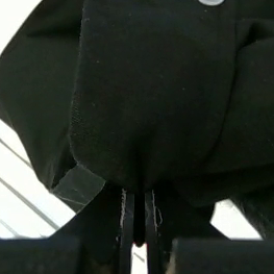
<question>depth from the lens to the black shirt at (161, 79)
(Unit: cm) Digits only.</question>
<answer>12.7</answer>
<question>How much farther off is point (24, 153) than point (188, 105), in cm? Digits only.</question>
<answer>26.6</answer>
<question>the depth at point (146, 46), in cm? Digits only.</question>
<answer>13.0</answer>
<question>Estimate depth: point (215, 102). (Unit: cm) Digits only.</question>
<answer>13.3</answer>
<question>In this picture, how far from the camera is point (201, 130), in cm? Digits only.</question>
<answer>13.0</answer>
